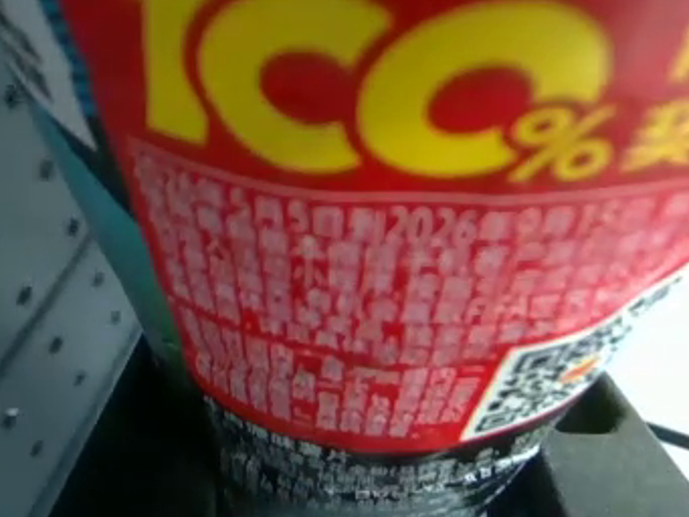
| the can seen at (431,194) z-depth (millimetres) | 39 |
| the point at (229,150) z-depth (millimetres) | 38 |
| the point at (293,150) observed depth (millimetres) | 37 |
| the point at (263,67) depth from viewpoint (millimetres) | 34 |
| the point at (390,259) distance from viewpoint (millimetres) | 43 |
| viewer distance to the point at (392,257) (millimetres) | 43 |
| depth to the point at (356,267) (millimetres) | 43 |
